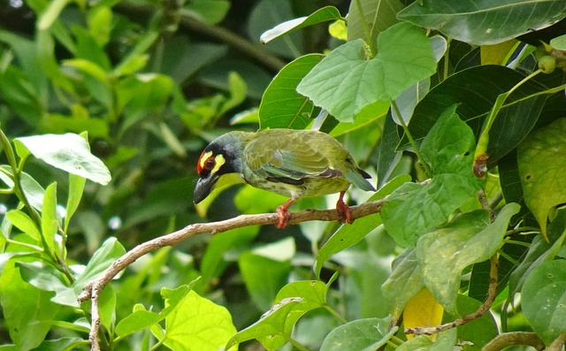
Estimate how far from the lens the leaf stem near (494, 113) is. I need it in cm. Approximately 96.8 centimetres.
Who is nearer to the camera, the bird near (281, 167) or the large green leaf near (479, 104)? The large green leaf is the nearer one.
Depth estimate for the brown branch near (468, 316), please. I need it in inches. About 37.8 inches.
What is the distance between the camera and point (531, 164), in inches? Close to 39.2 inches.
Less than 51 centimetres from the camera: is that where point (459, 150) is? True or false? false
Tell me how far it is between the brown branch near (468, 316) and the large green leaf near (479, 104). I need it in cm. Roughly 17.3 centimetres in a straight line.
